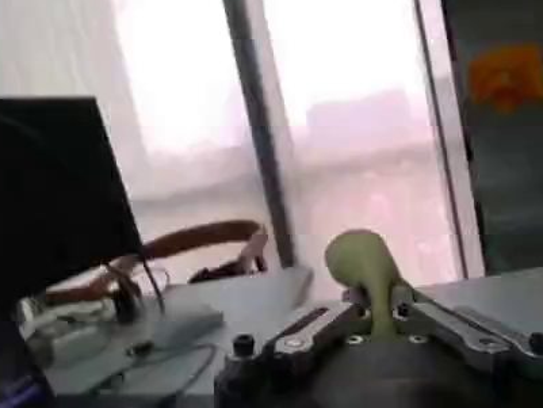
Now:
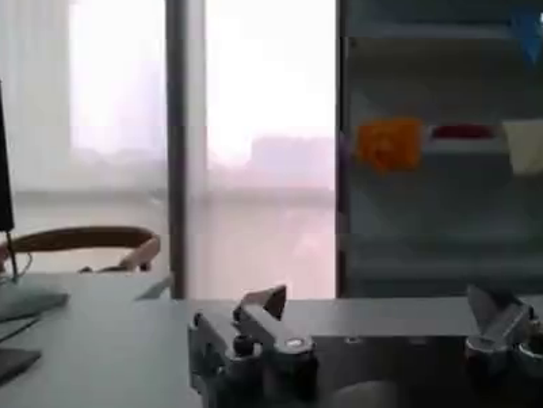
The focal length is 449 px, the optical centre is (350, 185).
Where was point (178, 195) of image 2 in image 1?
[272, 179]
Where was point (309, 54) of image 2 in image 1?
[379, 0]
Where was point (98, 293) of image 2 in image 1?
[249, 304]
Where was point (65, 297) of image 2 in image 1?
[221, 316]
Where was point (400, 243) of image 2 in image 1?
[525, 187]
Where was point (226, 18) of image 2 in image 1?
out of view
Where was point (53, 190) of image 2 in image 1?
[152, 197]
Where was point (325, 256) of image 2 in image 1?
[436, 215]
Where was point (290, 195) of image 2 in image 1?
[387, 158]
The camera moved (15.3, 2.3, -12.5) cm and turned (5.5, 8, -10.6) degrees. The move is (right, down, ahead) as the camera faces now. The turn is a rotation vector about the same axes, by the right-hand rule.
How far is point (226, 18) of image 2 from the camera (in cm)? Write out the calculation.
In image 1: out of view, so can't triangulate
Depth ≈ 184.5 cm
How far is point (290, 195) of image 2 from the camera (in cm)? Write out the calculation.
In image 1: (387, 158)
Lens distortion: small
With the camera's turn undone = (387, 158) rotated by (-5.5, -8, 10.6) degrees = (325, 202)
Disparity in x = 325 − 290 = 35 px
Pixels from centre = 325 − 350 = -25 px
Depth = (focal length × move right − pixels from centre × move ahead) / disparity = (449 × 15.3 − (-25) × (-12.5)) / 35 = (6869.7 − 312.5) / 35 = 6557.2 / 35 = 187.3 cm
